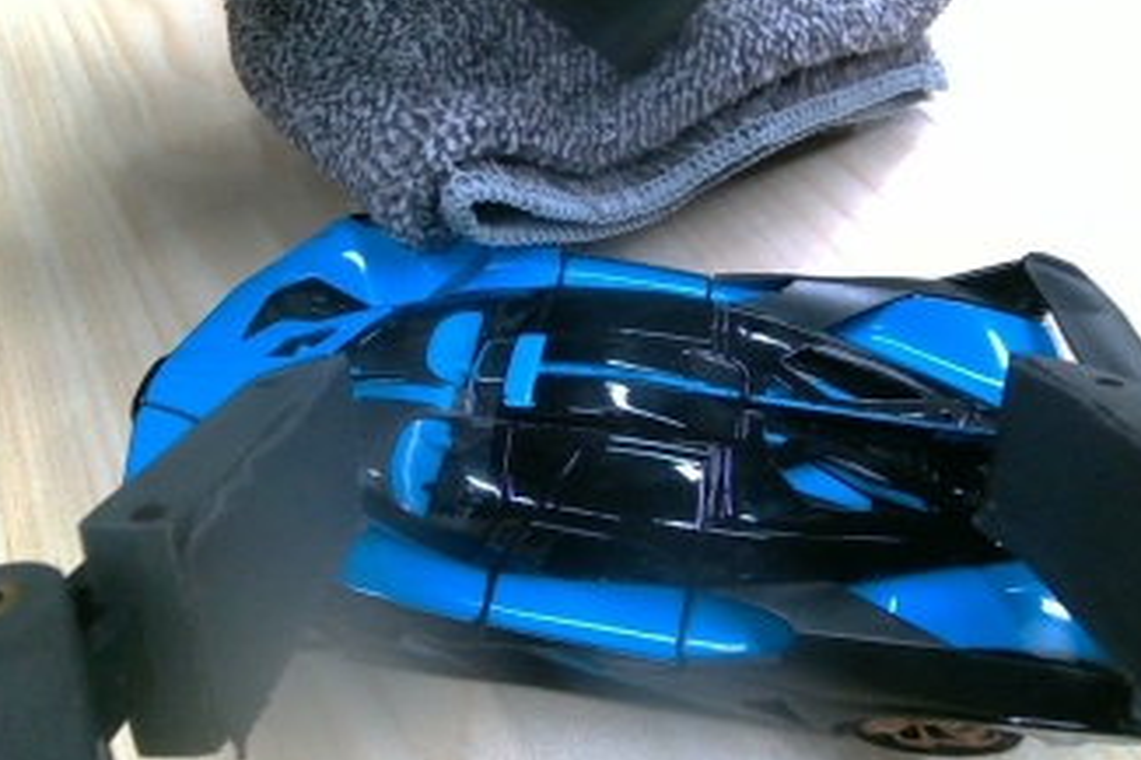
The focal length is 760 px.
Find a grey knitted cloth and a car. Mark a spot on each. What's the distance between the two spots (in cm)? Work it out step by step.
Grey knitted cloth: pixel (484, 134), depth ≈ 12.3 cm
Car: pixel (673, 450), depth ≈ 9.9 cm
Offset across the image ≈ 5.6 cm
Depth offset = 12.3 - 9.9 = 2.4 cm
Distance = √(offset across the image² + depth offset²) = √(5.6² + 2.4²) = 6.1 cm
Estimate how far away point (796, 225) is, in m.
0.167
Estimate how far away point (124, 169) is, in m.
0.170
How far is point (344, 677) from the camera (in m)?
0.110
